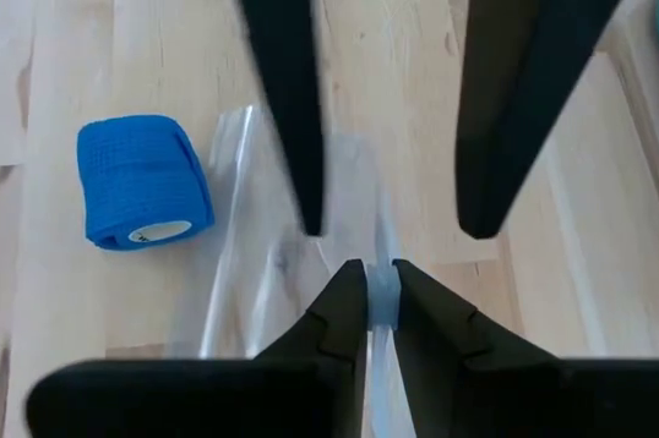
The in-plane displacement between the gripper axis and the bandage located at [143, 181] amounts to 9.7 cm left and 0.9 cm up.
